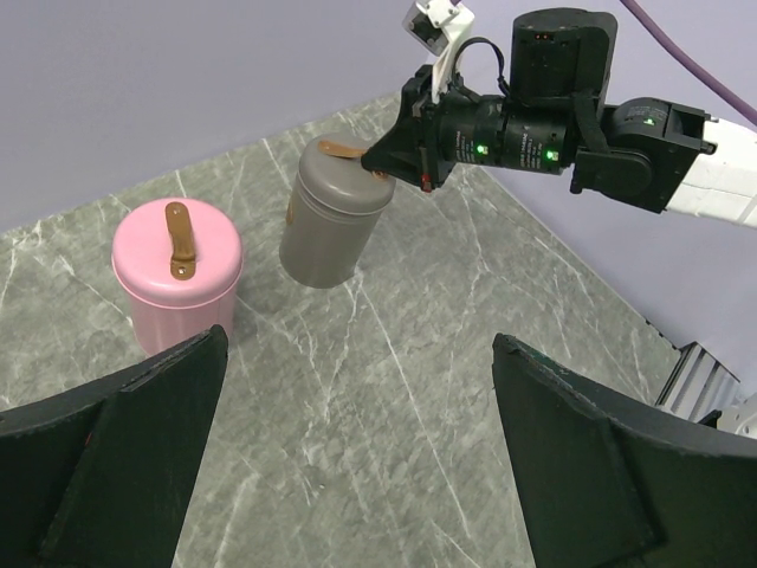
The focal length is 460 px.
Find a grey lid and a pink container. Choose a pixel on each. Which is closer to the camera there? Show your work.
Grey lid: at (337, 182), depth ≈ 47.3 cm
Pink container: at (180, 295), depth ≈ 38.5 cm
Depths: 38.5 < 47.3
Closer to the camera: pink container
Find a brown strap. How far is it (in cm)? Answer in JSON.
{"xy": [178, 213], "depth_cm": 41.3}
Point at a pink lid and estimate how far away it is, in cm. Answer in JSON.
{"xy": [143, 247], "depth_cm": 38.9}
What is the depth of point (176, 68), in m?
0.530
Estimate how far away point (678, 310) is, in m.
0.793
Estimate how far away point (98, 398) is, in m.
0.089
